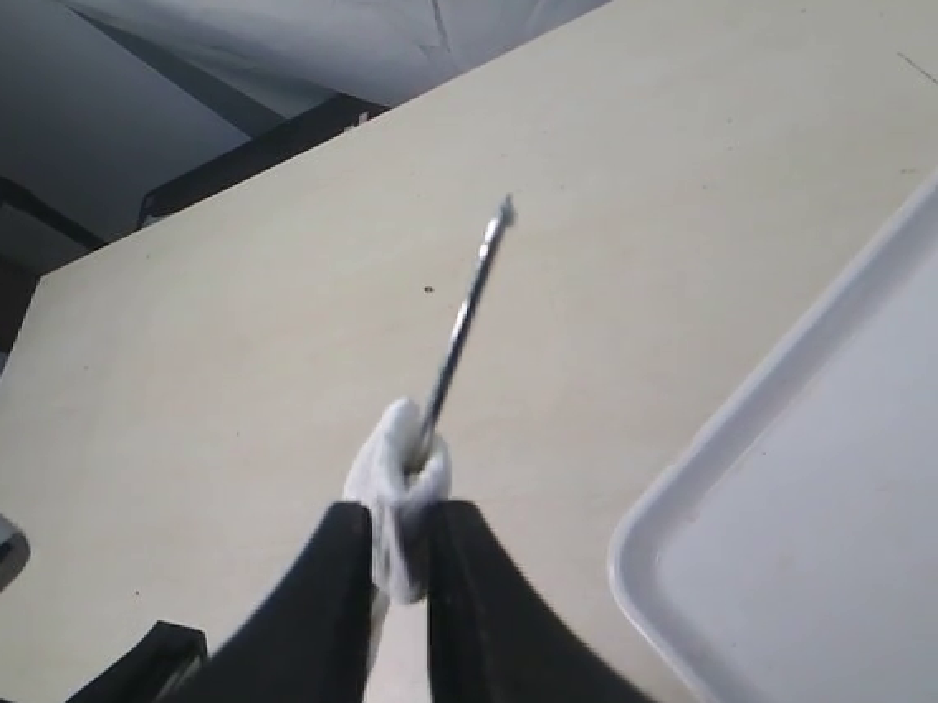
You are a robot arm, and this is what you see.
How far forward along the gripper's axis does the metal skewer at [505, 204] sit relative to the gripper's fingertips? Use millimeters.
395 mm.
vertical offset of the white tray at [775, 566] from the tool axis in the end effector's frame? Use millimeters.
Down: 116 mm.
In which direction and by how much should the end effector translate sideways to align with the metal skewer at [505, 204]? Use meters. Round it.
Right: 0.07 m.
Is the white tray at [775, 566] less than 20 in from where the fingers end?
Yes.
